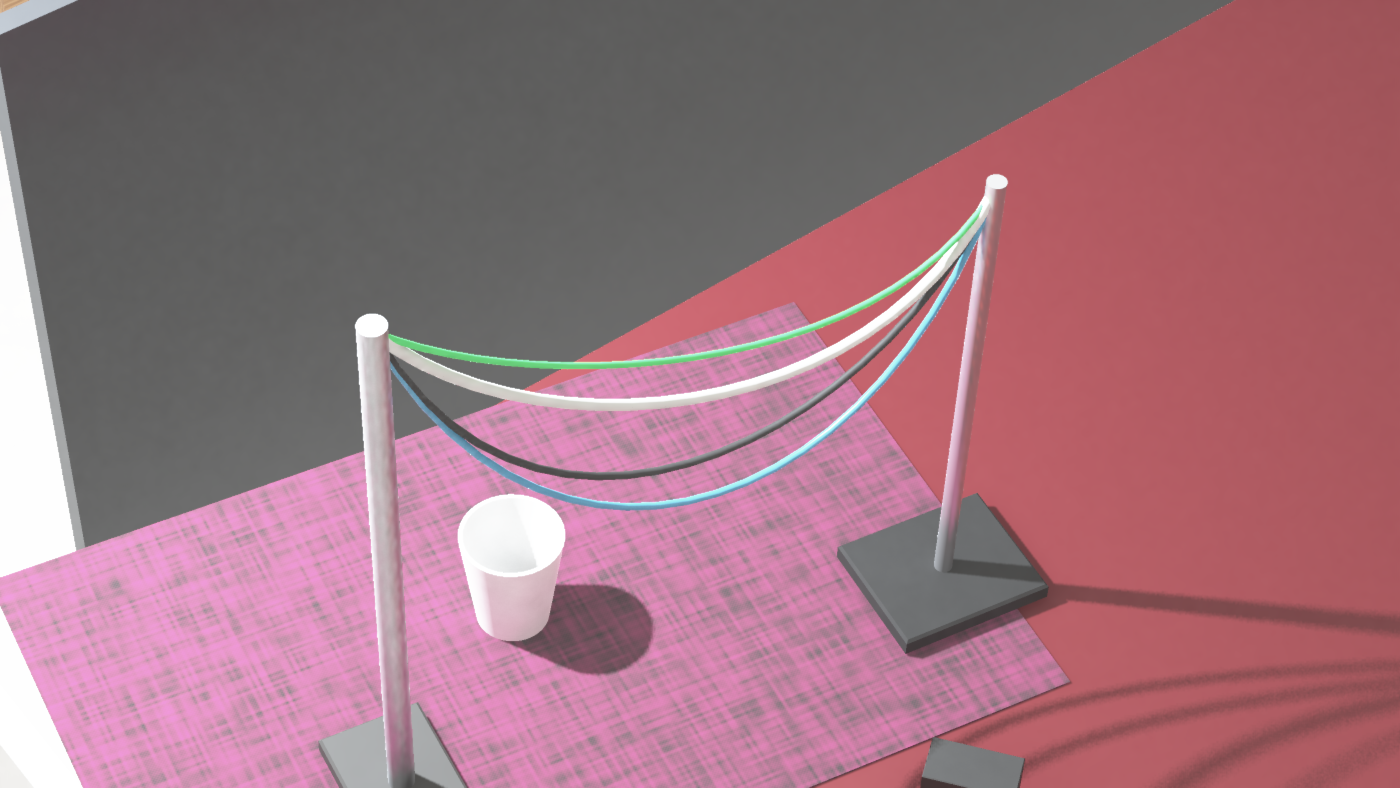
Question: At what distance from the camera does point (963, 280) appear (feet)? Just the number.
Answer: 8.0

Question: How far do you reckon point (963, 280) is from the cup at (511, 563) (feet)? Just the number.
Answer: 1.5

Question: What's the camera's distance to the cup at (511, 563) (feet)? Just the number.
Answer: 7.2

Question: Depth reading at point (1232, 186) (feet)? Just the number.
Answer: 8.3

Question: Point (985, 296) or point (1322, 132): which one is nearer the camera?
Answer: point (985, 296)

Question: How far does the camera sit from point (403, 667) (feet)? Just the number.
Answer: 6.5

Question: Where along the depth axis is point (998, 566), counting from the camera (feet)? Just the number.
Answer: 7.3

